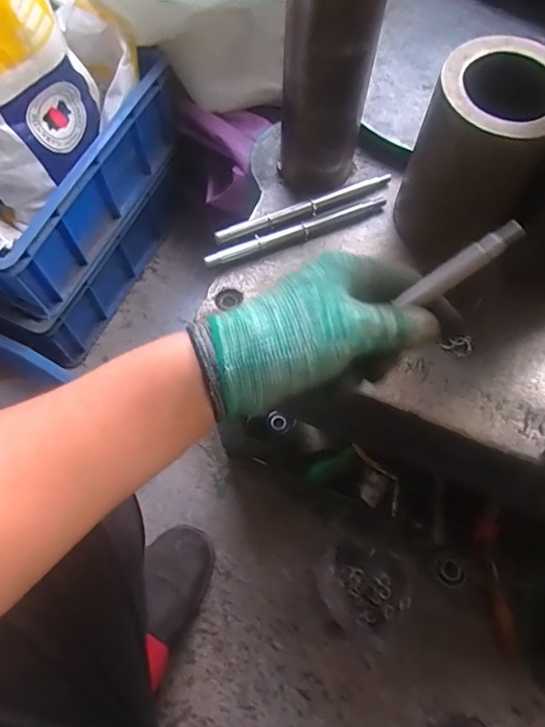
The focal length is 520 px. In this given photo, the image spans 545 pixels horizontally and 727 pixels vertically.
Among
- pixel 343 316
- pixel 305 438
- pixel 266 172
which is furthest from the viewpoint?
pixel 305 438

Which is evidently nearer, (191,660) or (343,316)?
(343,316)

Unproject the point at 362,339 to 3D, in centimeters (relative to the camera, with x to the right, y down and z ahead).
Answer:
(4.9, -1.3, 28.1)

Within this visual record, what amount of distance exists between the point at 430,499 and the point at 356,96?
560 mm

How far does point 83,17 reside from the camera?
71.6 centimetres

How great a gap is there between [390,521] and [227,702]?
1.074 feet

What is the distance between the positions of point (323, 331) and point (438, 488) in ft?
1.815

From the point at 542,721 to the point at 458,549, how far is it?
247mm

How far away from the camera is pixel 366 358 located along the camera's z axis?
29.4 cm

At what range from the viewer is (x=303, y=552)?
0.757 meters

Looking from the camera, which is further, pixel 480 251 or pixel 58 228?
pixel 58 228

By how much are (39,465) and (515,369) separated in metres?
0.340

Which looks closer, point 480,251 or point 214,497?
point 480,251

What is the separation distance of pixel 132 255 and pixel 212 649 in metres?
0.613

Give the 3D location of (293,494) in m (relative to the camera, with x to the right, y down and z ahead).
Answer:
(0.031, 0.197, 0.784)

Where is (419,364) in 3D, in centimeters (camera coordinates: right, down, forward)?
(11.3, 0.1, 40.0)

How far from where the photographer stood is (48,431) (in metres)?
0.268

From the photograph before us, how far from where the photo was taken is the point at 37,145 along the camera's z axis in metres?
0.683

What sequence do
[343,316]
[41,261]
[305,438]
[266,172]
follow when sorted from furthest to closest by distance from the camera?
[305,438] > [41,261] > [266,172] > [343,316]

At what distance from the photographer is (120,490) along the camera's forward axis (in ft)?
0.950

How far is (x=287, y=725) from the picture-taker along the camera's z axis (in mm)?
686

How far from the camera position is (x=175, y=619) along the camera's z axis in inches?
26.83

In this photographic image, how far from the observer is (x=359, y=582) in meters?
0.726
